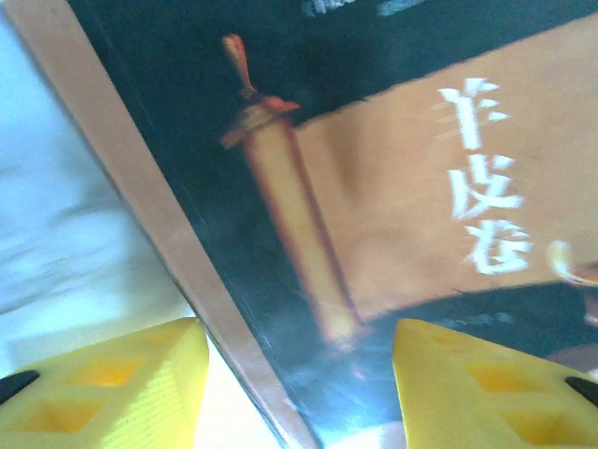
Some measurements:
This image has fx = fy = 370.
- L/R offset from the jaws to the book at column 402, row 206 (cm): right 2.6
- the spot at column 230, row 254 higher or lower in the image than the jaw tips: higher
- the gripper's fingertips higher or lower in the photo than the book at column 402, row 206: lower
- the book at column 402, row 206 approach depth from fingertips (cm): 1.9
